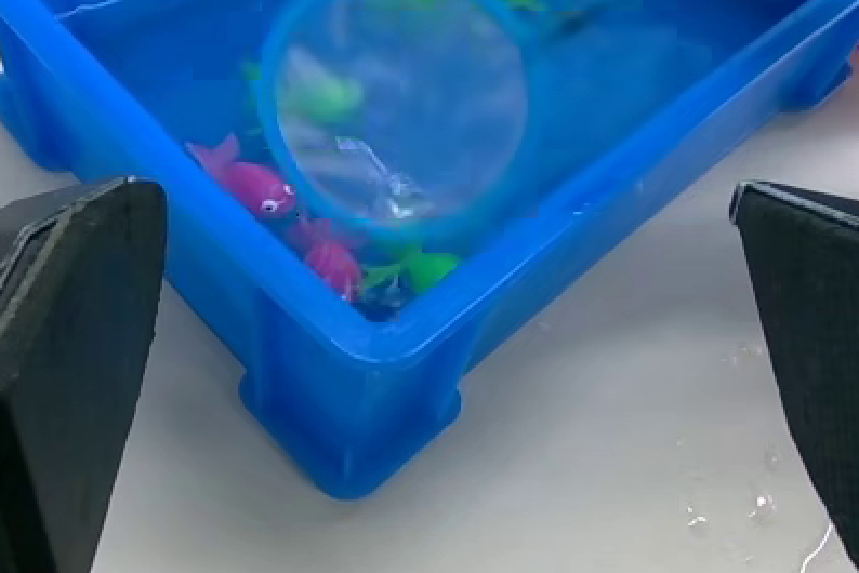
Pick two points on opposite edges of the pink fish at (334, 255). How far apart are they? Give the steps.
Physical size ≈ 2.4 cm
Endpoints: (296, 224), (361, 278)
Size in pixels = √((361 − 296)² + (278 − 224)²) = 85 px
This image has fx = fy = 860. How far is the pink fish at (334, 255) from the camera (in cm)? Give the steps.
Distance = focal length × physical size / size in pixels = 860 × 2.4 / 85 = 24.3 cm
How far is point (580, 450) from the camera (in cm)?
24.0
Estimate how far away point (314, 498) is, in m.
0.223
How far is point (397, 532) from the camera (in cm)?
22.1
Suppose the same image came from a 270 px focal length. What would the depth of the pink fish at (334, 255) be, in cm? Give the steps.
Distance = focal length × physical size / size in pixels = 270 × 2.4 / 85 = 7.6 cm
